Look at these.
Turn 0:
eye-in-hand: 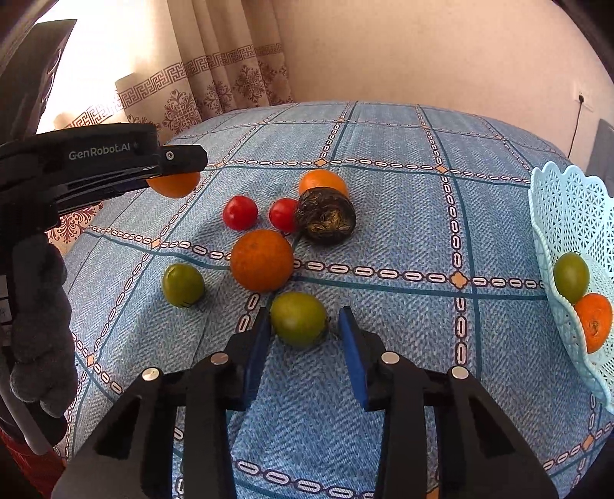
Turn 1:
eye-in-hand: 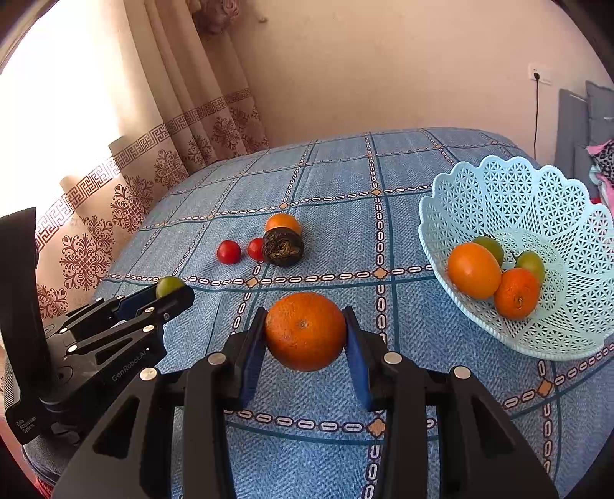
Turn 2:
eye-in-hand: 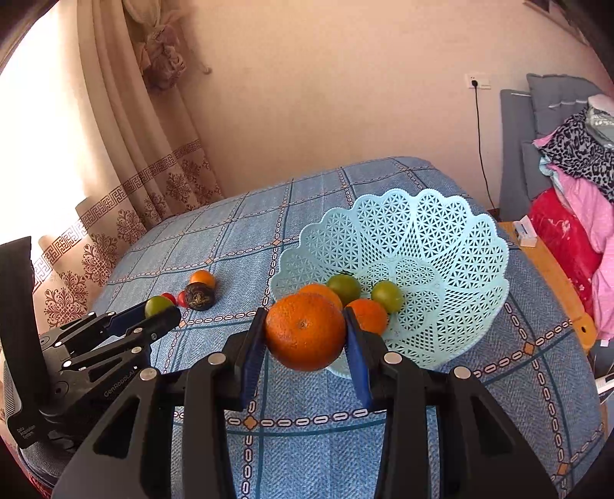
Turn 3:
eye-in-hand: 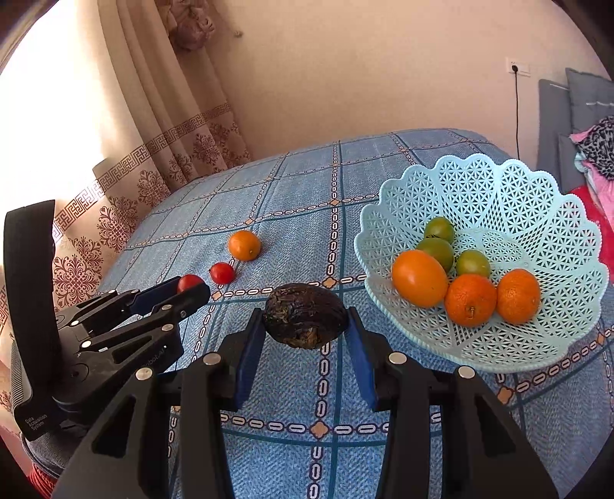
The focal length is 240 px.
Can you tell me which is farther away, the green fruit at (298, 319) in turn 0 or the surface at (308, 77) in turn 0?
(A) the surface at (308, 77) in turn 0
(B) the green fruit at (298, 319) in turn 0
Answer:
A
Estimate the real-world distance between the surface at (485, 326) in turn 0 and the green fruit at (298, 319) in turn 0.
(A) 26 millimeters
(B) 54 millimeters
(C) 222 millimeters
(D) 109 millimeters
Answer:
D
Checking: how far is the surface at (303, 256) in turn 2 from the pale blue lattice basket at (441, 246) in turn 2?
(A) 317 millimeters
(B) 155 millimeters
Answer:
B
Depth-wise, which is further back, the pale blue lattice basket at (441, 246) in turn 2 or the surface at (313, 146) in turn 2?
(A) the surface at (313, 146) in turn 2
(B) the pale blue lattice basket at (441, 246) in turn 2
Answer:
A
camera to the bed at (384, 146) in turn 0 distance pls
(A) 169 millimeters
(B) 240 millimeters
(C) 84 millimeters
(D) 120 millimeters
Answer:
B
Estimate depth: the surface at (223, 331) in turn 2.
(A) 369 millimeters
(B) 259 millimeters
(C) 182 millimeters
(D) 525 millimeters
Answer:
B
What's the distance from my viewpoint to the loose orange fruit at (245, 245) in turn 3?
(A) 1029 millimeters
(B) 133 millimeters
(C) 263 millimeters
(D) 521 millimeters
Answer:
C
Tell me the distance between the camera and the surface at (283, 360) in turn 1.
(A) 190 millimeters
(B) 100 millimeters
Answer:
B
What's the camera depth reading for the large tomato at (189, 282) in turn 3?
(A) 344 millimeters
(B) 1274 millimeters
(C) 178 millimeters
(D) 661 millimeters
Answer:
C
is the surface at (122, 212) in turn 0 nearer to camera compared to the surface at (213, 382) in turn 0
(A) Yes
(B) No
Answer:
B
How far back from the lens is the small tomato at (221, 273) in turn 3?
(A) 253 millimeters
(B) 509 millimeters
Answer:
A
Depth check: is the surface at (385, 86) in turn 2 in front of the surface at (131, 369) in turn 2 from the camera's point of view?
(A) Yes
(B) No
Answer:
B
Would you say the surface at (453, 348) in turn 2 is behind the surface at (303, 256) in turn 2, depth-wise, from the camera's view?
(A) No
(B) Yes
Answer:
A
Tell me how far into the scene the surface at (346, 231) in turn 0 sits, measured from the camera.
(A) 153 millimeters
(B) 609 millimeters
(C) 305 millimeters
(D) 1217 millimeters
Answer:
A
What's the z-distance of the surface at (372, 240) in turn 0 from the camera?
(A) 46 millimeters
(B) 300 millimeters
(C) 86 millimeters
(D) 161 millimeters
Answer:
D
